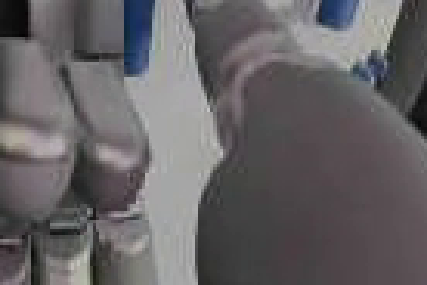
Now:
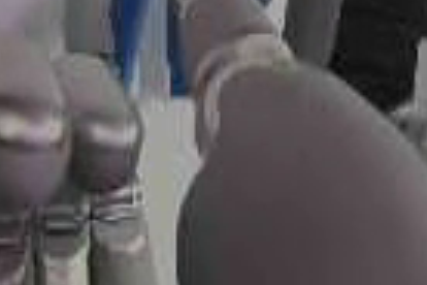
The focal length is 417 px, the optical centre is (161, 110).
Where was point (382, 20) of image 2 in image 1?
out of view
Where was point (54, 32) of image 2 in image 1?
out of view
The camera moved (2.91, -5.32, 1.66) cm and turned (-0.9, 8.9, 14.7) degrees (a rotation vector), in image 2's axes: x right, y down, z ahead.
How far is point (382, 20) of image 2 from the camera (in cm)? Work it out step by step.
Same point in image 1: out of view, so can't triangulate
Depth by eye ≈ 169.3 cm
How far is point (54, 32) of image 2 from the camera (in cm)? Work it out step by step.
Same point in image 1: out of view, so can't triangulate
Depth by eye ≈ 14.9 cm
